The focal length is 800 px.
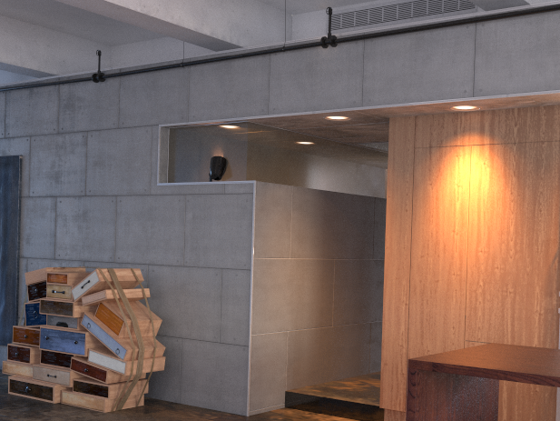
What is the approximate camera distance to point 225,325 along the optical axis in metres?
7.49

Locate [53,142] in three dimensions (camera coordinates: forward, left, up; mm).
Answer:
(9236, 2518, 748)

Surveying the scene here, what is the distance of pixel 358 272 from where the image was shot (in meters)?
8.72

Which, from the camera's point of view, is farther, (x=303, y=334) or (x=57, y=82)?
(x=57, y=82)

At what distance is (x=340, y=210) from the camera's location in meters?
8.44

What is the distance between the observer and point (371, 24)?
26.7ft

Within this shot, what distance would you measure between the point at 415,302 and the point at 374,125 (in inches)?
69.2

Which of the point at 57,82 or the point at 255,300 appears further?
the point at 57,82

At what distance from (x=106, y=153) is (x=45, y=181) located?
106 cm

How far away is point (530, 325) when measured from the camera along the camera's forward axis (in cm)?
615

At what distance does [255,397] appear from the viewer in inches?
290

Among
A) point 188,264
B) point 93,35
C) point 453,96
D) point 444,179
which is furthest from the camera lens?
point 93,35

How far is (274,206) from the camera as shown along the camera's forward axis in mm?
7586

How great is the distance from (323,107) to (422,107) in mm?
883

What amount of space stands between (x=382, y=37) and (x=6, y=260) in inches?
212

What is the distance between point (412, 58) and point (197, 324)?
3.22 meters

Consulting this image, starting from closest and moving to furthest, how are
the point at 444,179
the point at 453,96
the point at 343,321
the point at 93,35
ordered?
the point at 453,96
the point at 444,179
the point at 343,321
the point at 93,35

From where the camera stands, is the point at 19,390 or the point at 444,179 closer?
the point at 444,179

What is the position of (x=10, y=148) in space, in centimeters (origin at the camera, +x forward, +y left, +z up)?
(974, 314, 71)

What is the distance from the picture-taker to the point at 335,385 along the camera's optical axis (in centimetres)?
808

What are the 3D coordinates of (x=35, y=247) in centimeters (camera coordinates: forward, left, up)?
(935, 276, -43)

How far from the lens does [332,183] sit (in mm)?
8671

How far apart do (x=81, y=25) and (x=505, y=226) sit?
18.2 ft
